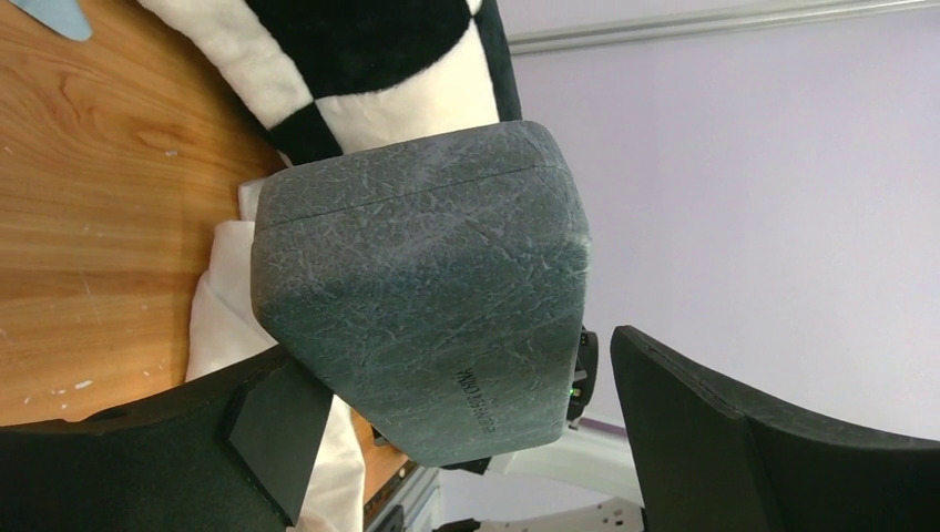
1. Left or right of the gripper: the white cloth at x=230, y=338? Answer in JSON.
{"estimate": "left"}
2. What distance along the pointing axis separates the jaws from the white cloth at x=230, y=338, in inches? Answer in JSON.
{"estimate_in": 3.2}
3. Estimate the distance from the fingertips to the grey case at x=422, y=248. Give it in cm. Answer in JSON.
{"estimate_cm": 6.9}
